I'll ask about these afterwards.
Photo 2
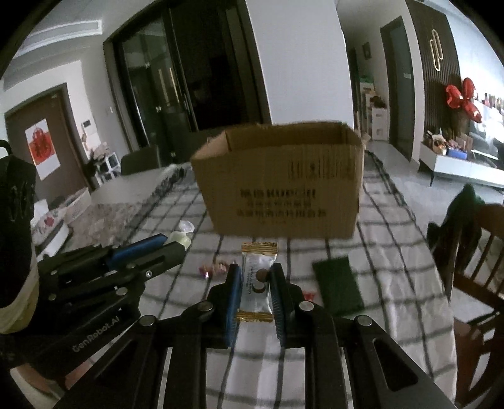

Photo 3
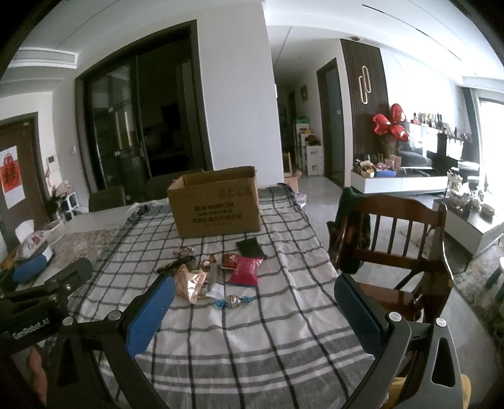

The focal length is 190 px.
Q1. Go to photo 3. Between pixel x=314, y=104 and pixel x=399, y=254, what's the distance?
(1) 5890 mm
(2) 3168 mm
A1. 2

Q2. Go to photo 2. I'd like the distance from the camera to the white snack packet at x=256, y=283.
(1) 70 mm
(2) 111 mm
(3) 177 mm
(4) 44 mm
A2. 2

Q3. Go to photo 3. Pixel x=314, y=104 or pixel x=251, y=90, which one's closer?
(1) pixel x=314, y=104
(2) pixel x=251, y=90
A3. 2

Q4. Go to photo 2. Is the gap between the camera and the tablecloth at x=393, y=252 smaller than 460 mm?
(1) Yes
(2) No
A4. 1

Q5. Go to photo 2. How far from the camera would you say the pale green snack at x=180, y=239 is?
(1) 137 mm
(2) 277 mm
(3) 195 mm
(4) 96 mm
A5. 1

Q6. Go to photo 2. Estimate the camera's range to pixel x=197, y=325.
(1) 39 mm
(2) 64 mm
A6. 2

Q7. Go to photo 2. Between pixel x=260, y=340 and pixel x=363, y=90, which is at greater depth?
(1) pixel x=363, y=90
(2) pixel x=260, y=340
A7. 1

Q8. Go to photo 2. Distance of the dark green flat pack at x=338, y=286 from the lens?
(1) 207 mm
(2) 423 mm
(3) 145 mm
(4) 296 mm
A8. 1

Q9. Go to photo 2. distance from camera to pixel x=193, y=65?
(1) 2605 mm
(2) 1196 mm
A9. 2

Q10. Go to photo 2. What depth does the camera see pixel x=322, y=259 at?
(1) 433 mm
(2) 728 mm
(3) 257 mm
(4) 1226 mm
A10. 3

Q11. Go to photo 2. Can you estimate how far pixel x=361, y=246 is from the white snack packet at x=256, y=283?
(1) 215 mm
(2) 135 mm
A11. 1

